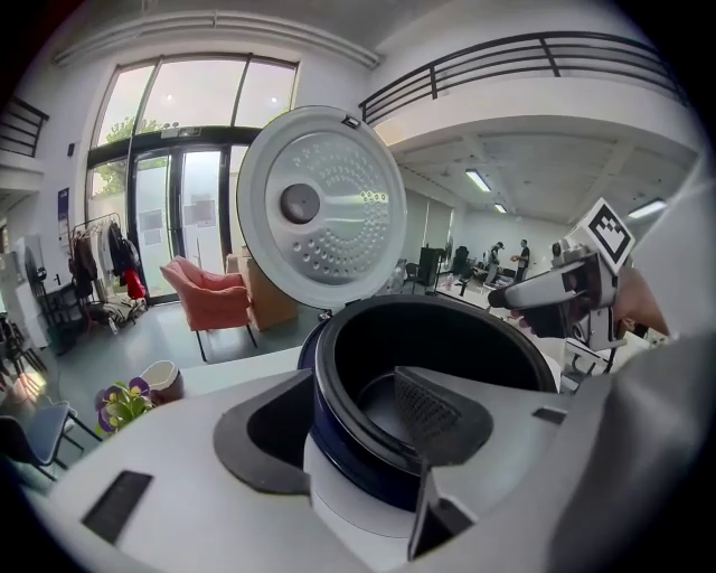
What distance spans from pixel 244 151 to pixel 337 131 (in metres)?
3.105

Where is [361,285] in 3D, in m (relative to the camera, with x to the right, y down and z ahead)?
(0.015, -0.001, 0.254)

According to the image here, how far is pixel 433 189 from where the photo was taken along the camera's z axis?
412.2cm

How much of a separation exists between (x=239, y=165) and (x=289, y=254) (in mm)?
3097

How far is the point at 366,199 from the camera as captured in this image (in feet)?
0.767

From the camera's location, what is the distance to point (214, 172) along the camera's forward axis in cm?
182.0

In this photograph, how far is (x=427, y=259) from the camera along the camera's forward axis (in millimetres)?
4139

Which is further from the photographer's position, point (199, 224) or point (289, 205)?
point (199, 224)

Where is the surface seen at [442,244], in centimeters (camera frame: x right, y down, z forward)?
(301.7, -140.2, 516.0)

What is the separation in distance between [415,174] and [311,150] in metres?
4.610

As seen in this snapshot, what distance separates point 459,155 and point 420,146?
0.718 m

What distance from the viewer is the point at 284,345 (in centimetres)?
154.1

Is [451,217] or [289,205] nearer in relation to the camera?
[289,205]

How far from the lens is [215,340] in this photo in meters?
1.433

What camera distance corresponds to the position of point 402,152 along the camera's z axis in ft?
8.414

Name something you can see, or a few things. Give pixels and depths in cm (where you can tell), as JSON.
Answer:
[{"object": "railed balcony", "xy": [526, 62]}, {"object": "clothes rack", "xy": [101, 262]}, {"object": "pink armchair", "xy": [213, 299], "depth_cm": 109.6}]

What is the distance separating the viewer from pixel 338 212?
20.7 cm

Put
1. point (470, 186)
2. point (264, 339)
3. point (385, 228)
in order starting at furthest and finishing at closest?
point (470, 186)
point (264, 339)
point (385, 228)
